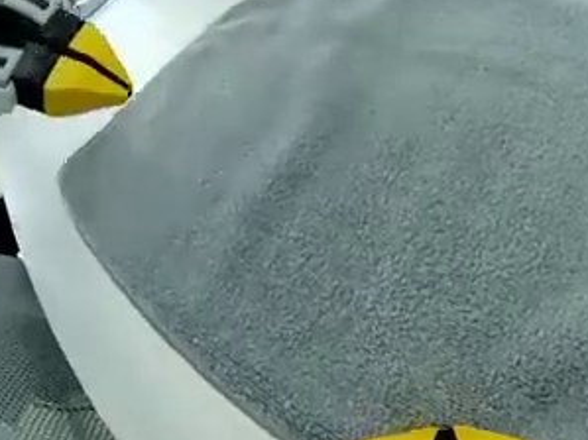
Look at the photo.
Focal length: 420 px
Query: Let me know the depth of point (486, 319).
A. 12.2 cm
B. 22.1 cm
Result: A.
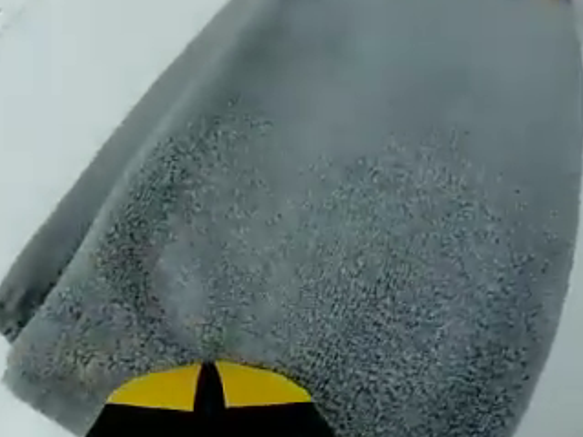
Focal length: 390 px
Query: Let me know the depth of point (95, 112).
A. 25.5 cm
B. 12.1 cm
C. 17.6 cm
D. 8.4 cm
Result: C.
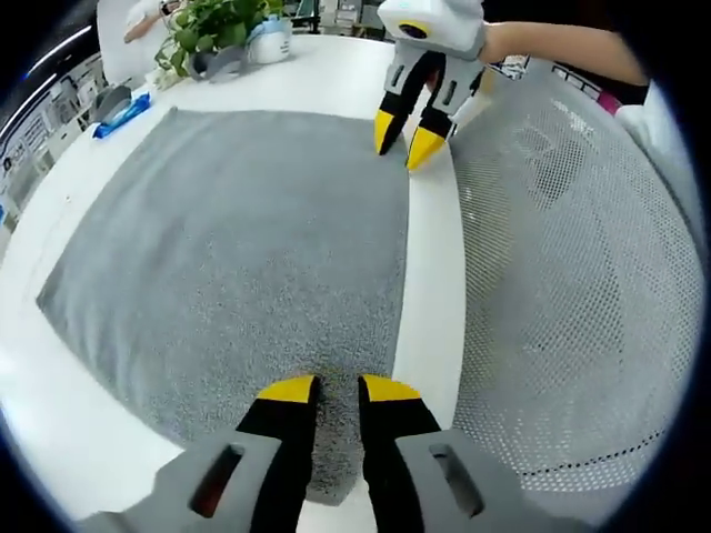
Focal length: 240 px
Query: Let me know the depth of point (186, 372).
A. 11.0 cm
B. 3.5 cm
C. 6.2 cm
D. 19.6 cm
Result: A.
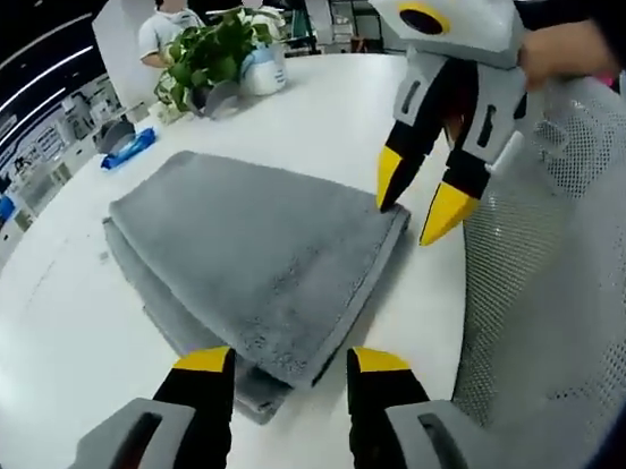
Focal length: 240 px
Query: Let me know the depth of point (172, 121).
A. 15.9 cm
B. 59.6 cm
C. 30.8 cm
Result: B.
